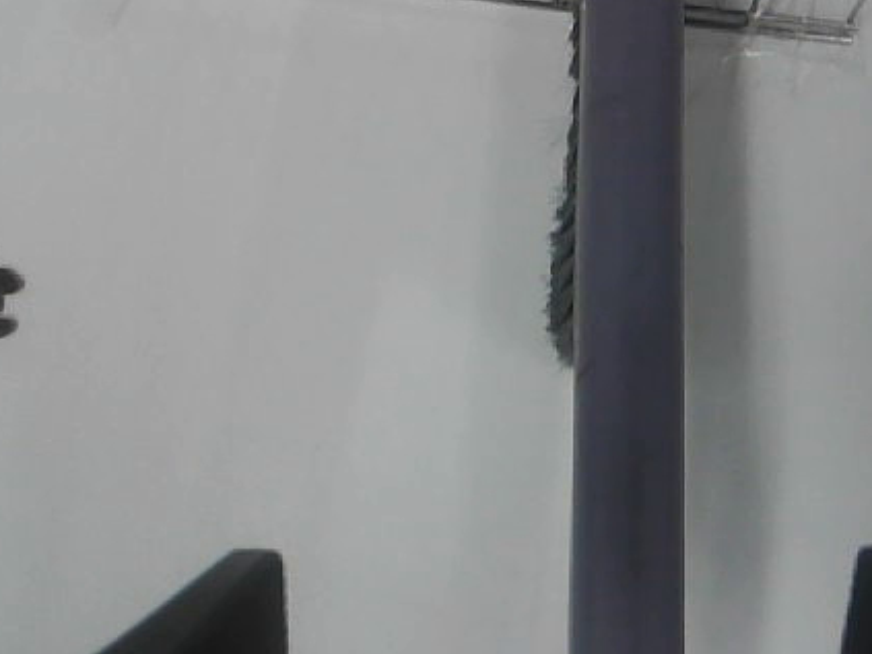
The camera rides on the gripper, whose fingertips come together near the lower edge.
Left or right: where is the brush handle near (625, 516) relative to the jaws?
Right.
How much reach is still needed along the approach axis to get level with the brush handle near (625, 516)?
About 11.4 centimeters.
